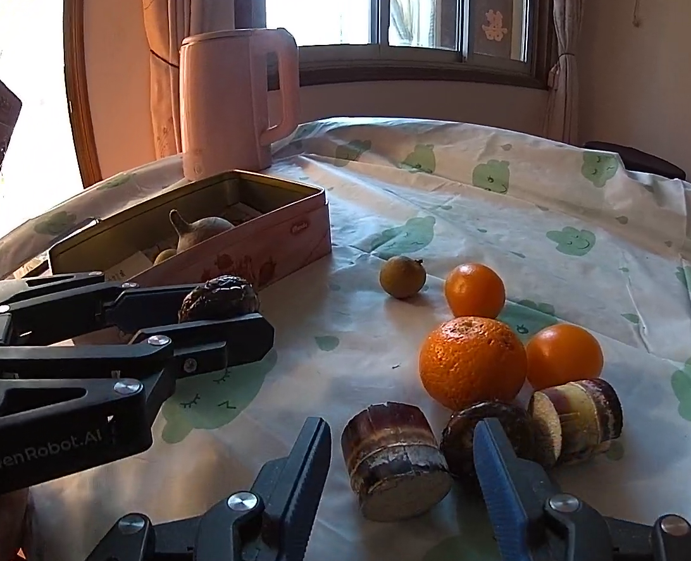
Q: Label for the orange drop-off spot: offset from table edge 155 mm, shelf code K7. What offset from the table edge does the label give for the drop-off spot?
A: 155 mm
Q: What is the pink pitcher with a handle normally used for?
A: Holding and pouring drinks
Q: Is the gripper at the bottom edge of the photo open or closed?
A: The gripper at the bottom edge is open.
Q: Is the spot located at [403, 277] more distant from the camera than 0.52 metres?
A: no
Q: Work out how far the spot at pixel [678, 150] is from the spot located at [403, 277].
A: From the spot at pixel [678, 150] to the spot located at [403, 277] it is 2.46 metres.
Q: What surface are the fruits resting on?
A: They are on a table covered with a pale cloth that has a green cartoon pattern.
